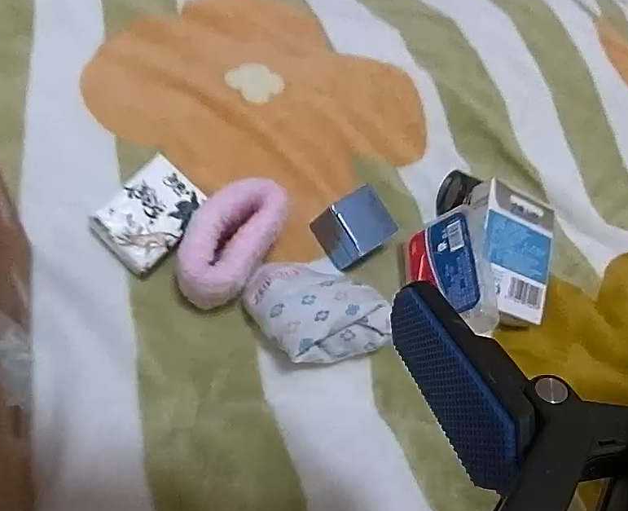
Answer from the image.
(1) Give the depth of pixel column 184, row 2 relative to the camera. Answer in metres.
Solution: About 0.416 m.
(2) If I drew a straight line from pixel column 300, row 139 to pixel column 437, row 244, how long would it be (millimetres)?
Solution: About 126 mm.
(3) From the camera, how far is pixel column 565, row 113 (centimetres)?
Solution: About 44.4 cm.
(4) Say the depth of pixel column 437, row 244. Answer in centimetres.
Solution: About 30.9 cm.
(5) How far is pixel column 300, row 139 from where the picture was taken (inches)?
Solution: About 14.0 in.
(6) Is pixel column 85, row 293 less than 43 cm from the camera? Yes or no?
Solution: Yes.
